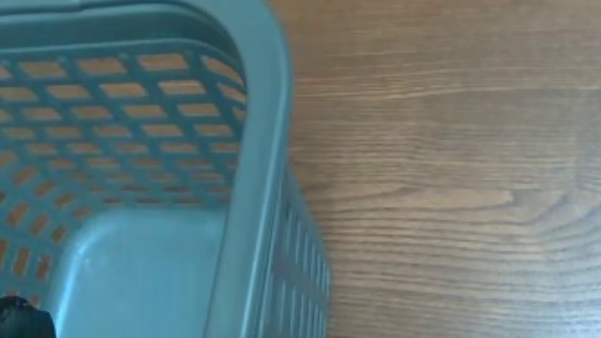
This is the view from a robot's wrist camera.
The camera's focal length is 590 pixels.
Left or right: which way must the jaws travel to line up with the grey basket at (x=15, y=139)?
left
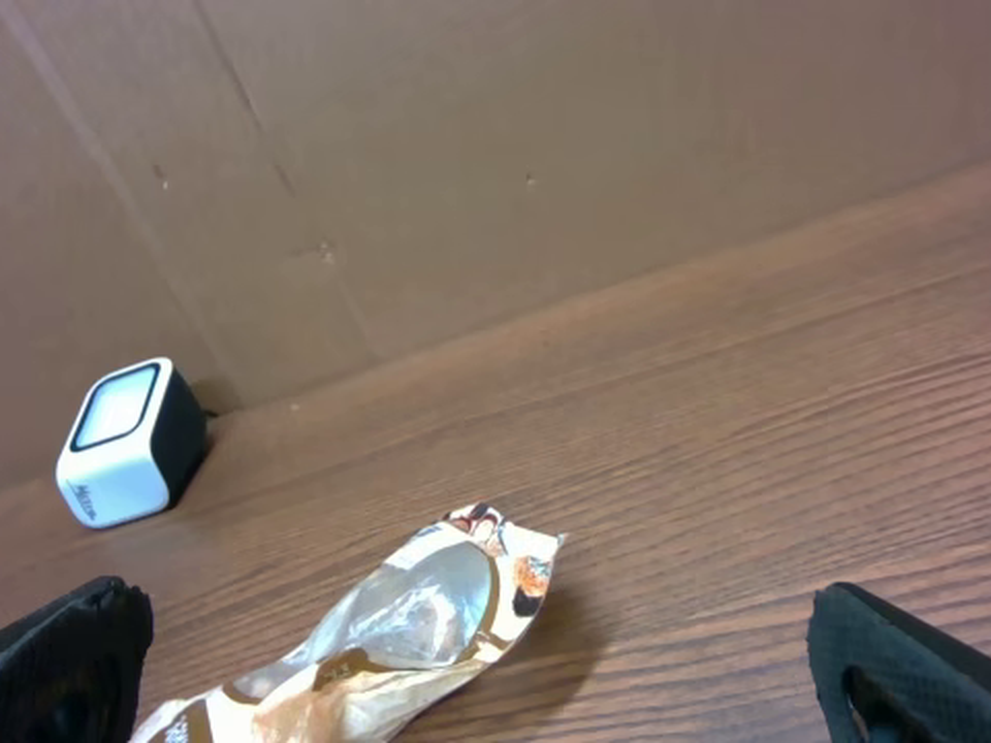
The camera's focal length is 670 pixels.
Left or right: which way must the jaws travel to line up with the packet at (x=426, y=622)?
left
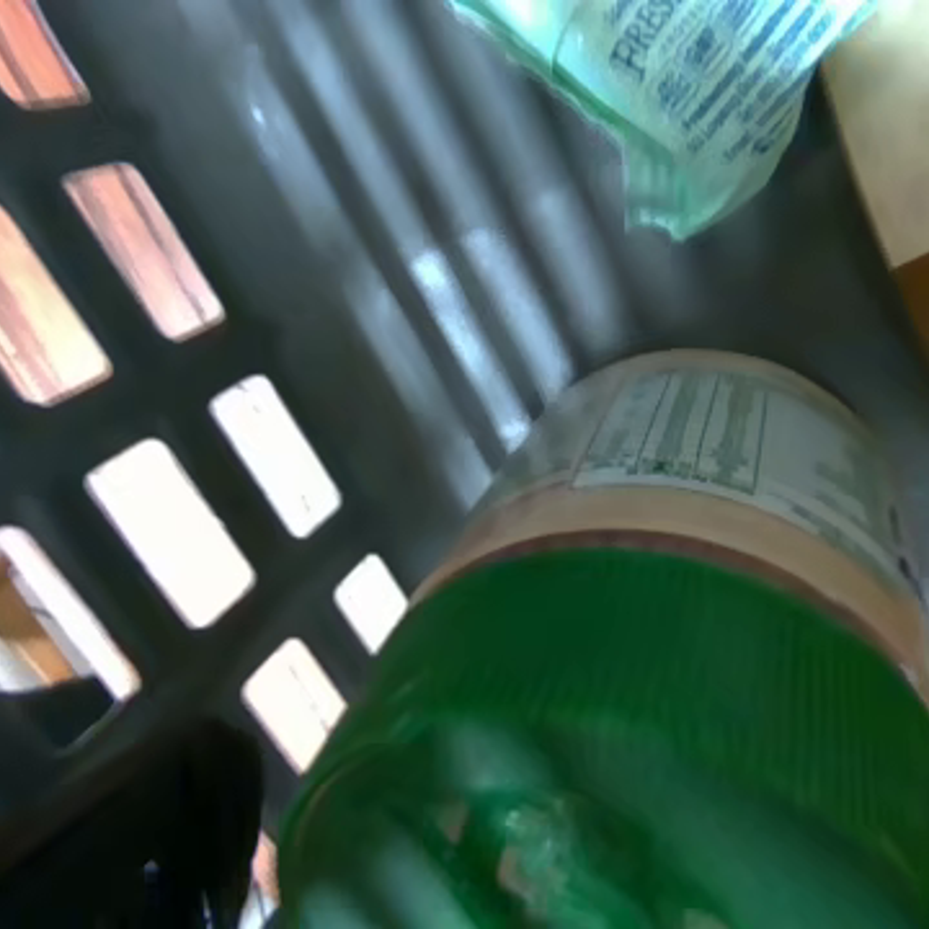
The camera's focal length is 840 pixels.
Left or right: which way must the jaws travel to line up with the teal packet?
right
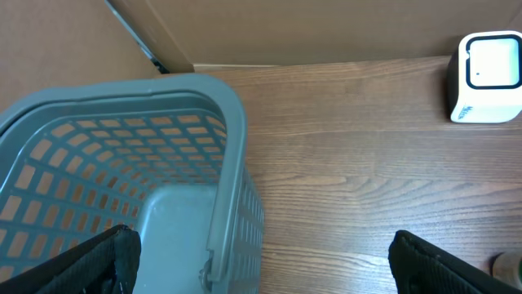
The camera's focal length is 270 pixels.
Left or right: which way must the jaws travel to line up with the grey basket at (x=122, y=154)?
left
